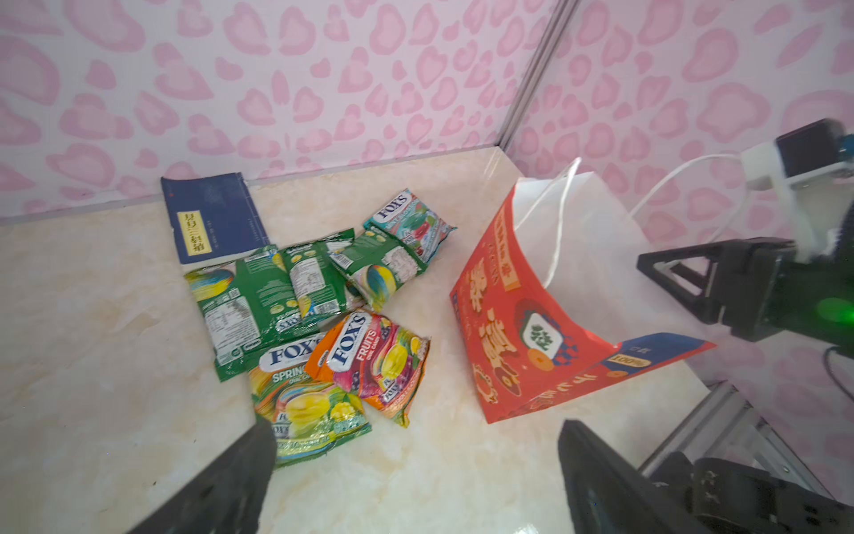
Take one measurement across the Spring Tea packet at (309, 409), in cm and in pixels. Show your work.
True span ≈ 14.3 cm
Edge pixels: (283, 344), (326, 452)
Apparent span = √((326 - 283)² + (452 - 344)²) = 116 px
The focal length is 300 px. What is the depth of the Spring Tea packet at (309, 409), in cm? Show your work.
Depth = focal length · true span / apparent span = 300 · 14.3 / 116 = 37.0 cm
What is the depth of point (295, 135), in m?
0.59
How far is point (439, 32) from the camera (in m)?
0.58
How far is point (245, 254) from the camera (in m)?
0.50
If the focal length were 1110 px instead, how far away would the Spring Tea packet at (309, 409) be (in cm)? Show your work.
Depth = focal length · true span / apparent span = 1110 · 14.3 / 116 = 136.8 cm
